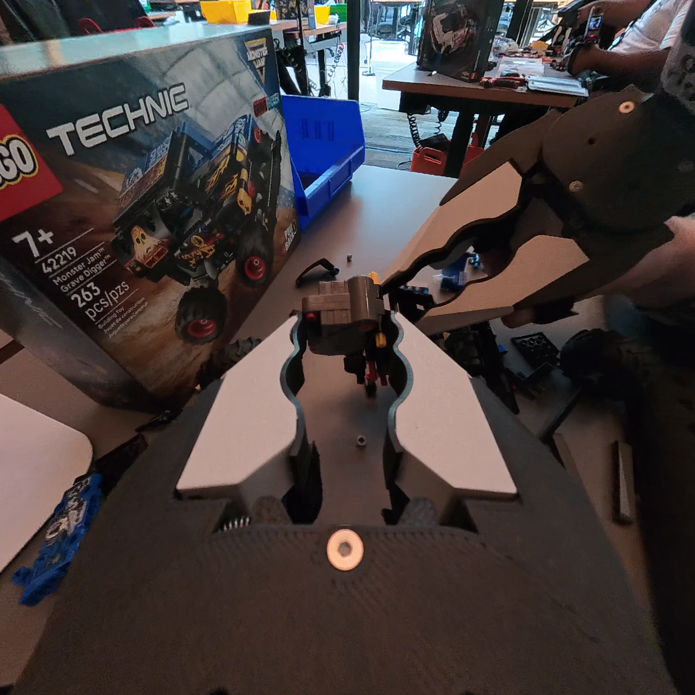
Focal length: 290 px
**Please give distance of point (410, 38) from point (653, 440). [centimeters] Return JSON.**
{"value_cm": 569.4}

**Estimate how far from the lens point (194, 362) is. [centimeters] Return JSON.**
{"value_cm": 23.1}

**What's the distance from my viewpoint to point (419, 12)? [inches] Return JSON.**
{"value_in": 154.7}

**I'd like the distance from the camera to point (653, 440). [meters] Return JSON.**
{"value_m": 0.193}

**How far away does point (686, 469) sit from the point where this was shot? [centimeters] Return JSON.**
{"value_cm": 17.6}

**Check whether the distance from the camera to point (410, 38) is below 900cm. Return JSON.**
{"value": true}

